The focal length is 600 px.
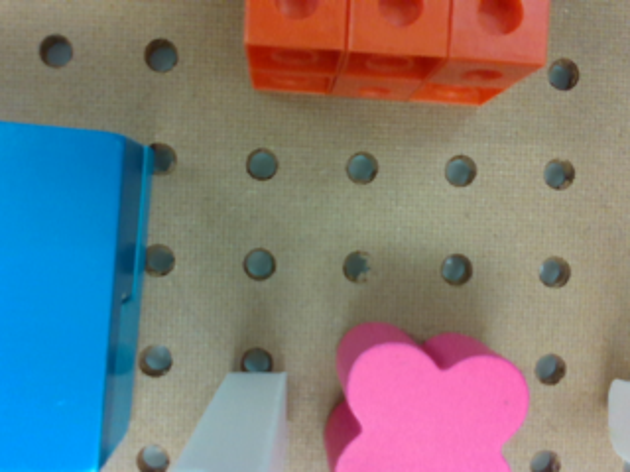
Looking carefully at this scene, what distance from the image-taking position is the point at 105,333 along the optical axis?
4.66 inches

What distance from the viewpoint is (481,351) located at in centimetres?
13.2

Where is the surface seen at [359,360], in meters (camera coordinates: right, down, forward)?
(0.009, 0.026, 0.125)

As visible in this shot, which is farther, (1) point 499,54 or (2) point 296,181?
(2) point 296,181

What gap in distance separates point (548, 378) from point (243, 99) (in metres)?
0.105

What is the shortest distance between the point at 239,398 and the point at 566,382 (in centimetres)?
8.3

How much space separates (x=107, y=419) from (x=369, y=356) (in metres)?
0.055

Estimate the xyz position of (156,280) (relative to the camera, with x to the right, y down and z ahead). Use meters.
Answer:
(-0.039, 0.011, 0.148)

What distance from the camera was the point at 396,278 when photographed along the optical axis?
0.495 feet

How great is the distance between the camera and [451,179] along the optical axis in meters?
0.154

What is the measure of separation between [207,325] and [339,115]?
6.1cm

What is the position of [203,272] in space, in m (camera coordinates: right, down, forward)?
(-0.028, 0.009, 0.148)

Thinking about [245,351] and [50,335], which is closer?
[50,335]

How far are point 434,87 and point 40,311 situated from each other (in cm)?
9.6

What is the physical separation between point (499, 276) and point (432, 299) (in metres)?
0.018

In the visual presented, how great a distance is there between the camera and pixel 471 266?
15.2cm

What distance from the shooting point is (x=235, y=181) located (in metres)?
0.148

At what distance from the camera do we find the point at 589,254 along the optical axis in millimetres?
153

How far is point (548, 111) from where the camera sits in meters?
0.152

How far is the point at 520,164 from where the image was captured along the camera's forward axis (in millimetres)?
152

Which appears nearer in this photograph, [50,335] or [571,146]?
[50,335]
